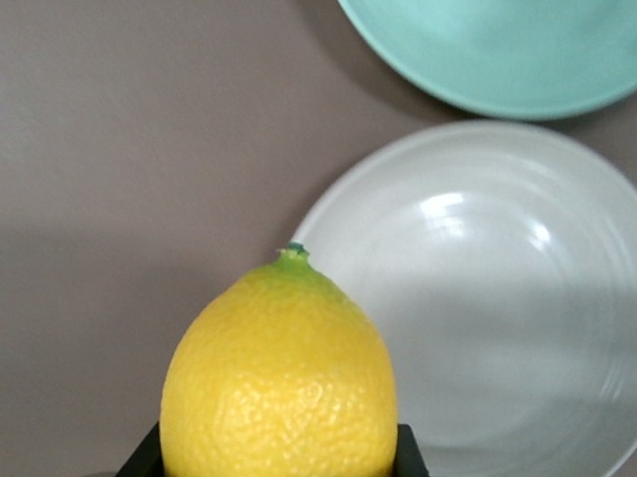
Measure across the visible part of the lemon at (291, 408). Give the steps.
Actual size ≈ 6.2 cm
Edges: (161, 408), (395, 408)
Size in pixels = 395 - 161 = 234 px
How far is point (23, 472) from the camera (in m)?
0.247
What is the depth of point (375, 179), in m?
0.230
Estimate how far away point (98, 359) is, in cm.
24.4
